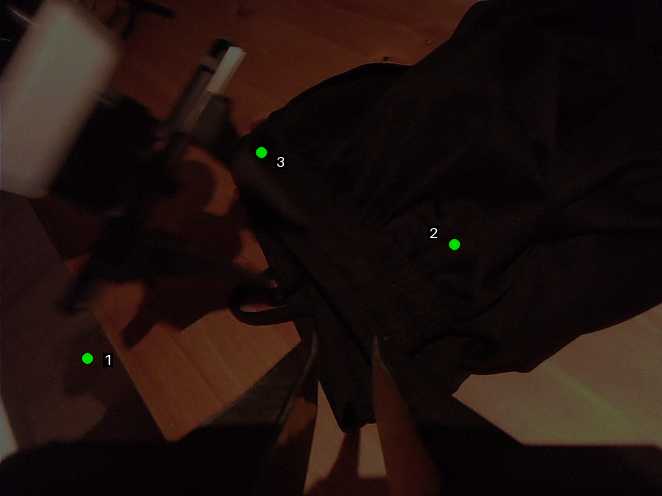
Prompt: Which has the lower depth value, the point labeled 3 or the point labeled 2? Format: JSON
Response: {"answer": "point labeled 2"}

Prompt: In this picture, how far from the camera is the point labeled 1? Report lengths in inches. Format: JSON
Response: {"answer_in": 51.4}

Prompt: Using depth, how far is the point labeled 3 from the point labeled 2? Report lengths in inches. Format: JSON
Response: {"answer_in": 7.1}

